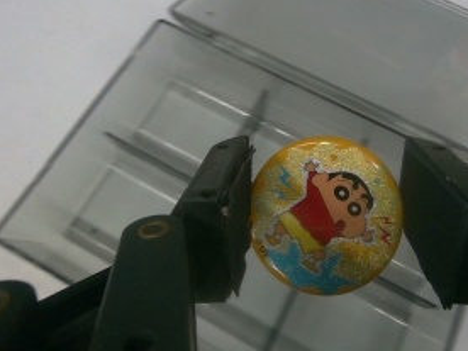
the round glittery cartoon badge at (326, 216) width, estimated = 3.5 cm
